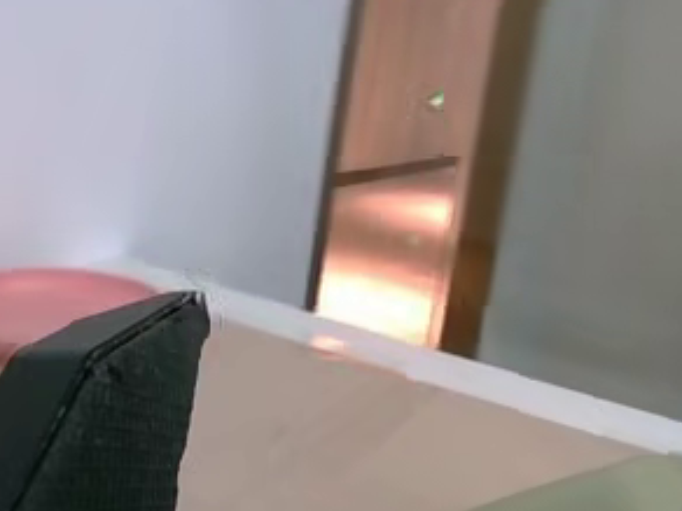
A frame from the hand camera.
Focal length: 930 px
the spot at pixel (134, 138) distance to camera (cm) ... 96.1
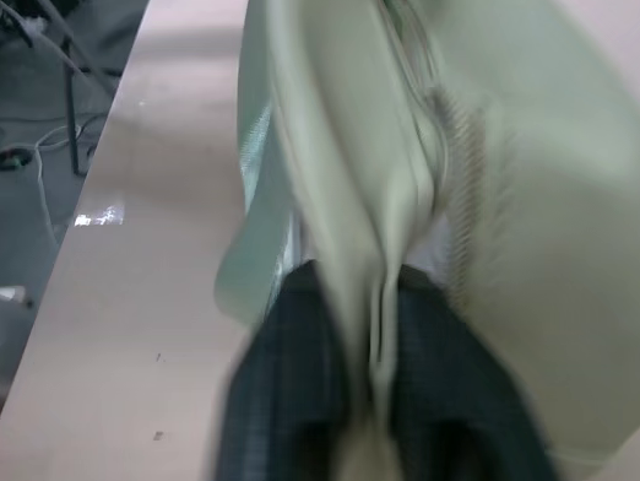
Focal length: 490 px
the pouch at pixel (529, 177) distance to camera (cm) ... 9.0
